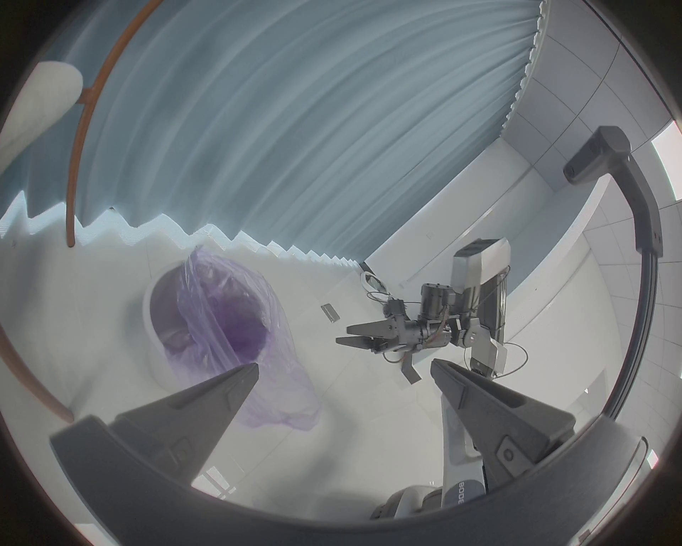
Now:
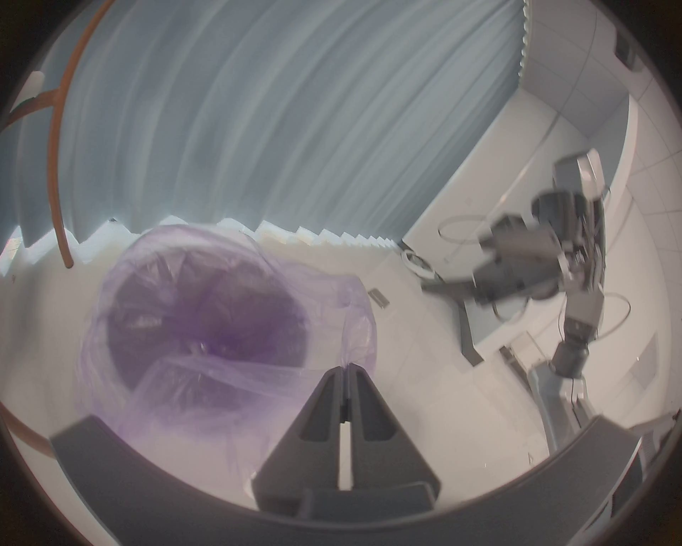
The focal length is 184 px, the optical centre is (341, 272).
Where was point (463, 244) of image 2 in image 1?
[418, 272]
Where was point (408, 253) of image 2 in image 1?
[367, 274]
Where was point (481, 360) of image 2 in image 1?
[418, 379]
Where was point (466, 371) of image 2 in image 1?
[405, 388]
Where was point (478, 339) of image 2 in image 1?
[415, 360]
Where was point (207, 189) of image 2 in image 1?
[199, 201]
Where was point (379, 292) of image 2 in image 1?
[332, 308]
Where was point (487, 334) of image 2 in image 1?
[425, 355]
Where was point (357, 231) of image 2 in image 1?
[323, 251]
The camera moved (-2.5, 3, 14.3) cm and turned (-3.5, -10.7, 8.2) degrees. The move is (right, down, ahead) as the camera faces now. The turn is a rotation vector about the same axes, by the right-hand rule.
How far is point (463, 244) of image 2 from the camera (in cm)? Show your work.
Match in image 1: (418, 272)
Lens distortion: too large to triangulate
Estimated depth ≈ 179.2 cm
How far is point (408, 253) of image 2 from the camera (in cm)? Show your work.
Match in image 1: (367, 274)
Lens distortion: small
Without the rotation = (367, 274) rotated by (3.5, 10.7, -8.2) degrees = (403, 256)
Disparity in x = 403 - 408 = -5 px, too small to triangulate
Estimated depth ≈ 194.9 cm
